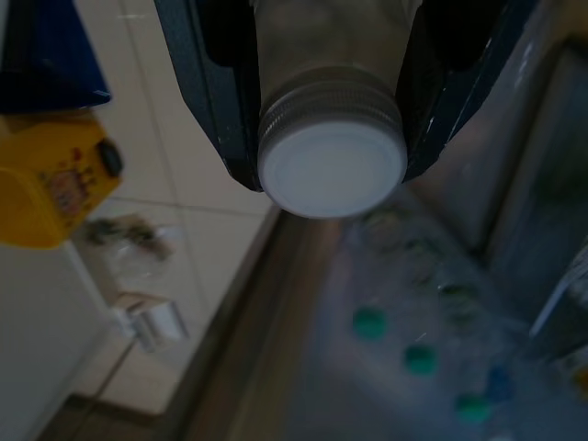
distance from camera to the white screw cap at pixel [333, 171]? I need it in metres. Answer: 0.079 metres
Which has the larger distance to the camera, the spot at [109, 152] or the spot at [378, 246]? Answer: the spot at [109, 152]
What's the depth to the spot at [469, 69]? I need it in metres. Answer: 0.063 metres
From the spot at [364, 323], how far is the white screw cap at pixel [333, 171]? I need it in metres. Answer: 0.302 metres
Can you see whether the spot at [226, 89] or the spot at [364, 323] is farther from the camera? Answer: the spot at [364, 323]
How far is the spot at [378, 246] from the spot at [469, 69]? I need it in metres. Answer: 0.371 metres
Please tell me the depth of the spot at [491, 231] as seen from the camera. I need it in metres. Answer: 0.883 metres
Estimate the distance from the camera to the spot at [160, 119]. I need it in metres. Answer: 0.933 metres
